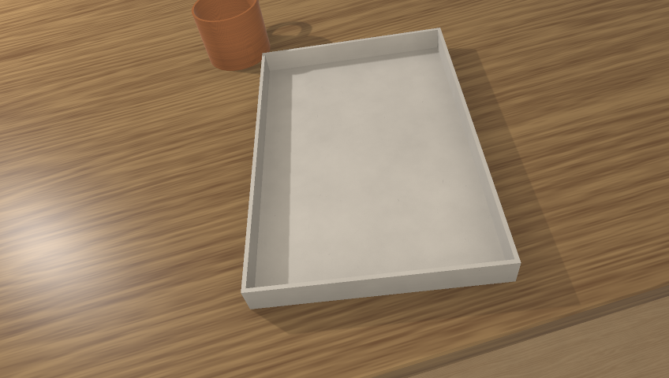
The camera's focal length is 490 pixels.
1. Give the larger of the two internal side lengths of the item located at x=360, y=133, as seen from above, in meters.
0.356
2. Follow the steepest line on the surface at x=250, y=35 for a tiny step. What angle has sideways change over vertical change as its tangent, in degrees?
0
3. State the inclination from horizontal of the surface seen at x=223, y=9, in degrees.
90
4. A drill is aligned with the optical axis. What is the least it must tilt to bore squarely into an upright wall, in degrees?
49
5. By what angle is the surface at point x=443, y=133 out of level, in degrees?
0
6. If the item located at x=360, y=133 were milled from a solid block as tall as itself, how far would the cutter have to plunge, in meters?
0.027
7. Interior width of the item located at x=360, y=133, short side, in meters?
0.232
